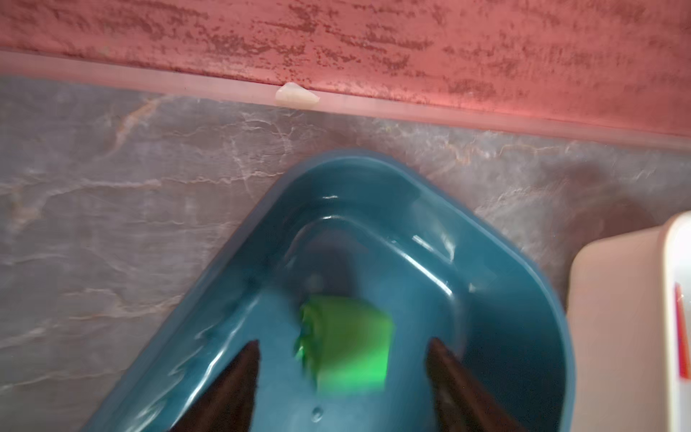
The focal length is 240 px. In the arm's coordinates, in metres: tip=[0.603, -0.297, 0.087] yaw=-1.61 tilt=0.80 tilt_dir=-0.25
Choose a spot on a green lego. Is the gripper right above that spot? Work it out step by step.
Green lego: pixel (348, 336)
Spot straight below the gripper: (328, 342)
Offset right in the image: about 0.010 m
Offset up in the image: about 0.002 m
Image right, in the arm's axes = (cos(yaw), sin(yaw)) = (cos(-1.61), sin(-1.61)) = (-0.039, -0.999)
Image up, in the arm's axes = (-sin(yaw), cos(yaw)) = (0.999, -0.039)
Move = offset right * image right + offset up * image up = 0.010 * (-0.039, -0.999) + 0.002 * (0.999, -0.039) = (0.002, -0.010) m
Goal = tip + move = (0.603, -0.297) + (0.002, -0.010) = (0.605, -0.307) m
Distance to move = sqrt(0.002^2 + (-0.010)^2) = 0.010 m
Lined up (within 0.02 m)? 0.010 < 0.02, so yes
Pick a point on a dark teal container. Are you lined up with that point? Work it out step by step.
Dark teal container: pixel (374, 156)
Spot straight below the gripper: (328, 342)
Offset right in the image: about 0.015 m
Offset up in the image: about 0.081 m
Image right, in the arm's axes = (cos(yaw), sin(yaw)) = (cos(-1.61), sin(-1.61)) = (-0.039, -0.999)
Image up, in the arm's axes = (-sin(yaw), cos(yaw)) = (0.999, -0.039)
Move = offset right * image right + offset up * image up = 0.015 * (-0.039, -0.999) + 0.081 * (0.999, -0.039) = (0.080, -0.018) m
Goal = tip + move = (0.603, -0.297) + (0.080, -0.018) = (0.683, -0.315) m
Distance to move = sqrt(0.080^2 + (-0.018)^2) = 0.082 m
Lined up (within 0.02 m)? 0.082 >= 0.02, so no
